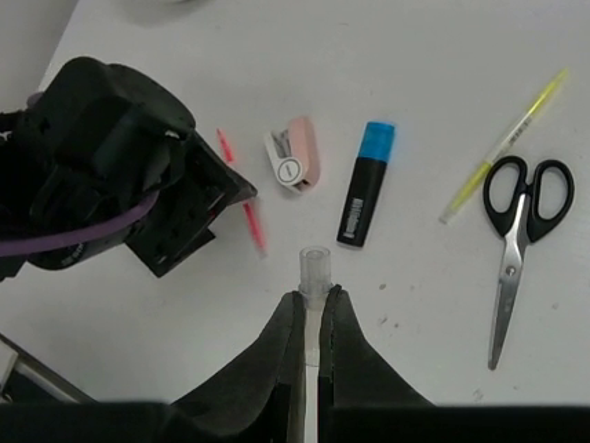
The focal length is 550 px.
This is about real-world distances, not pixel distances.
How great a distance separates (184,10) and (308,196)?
0.289 meters

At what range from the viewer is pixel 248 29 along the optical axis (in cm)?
57.0

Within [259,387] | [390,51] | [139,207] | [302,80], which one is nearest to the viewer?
[259,387]

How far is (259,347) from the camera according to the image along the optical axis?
102 millimetres

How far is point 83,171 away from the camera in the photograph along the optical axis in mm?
285

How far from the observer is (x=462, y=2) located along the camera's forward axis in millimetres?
461

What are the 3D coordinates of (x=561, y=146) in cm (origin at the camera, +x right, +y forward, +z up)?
(19.9, 39.1, 5.6)

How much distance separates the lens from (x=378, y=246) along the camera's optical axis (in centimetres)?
44.1

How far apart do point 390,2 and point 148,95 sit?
291 millimetres

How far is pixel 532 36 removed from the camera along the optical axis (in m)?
0.424

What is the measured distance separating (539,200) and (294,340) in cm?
33.7

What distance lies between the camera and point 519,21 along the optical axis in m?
0.432

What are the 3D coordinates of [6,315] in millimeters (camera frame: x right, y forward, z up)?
(-325, 635, -106)

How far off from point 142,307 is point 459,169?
0.328 m

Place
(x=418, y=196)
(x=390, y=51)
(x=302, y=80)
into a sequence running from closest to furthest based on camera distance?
1. (x=418, y=196)
2. (x=390, y=51)
3. (x=302, y=80)

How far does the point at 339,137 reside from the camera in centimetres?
48.5

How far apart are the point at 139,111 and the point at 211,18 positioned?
0.353 metres

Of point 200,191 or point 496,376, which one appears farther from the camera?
point 200,191

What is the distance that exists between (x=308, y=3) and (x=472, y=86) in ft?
0.649

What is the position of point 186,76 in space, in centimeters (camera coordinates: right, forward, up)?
(-11.4, 59.5, 15.4)

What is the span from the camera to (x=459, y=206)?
0.416 m

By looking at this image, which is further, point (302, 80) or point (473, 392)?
point (302, 80)

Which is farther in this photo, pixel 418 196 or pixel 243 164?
pixel 243 164
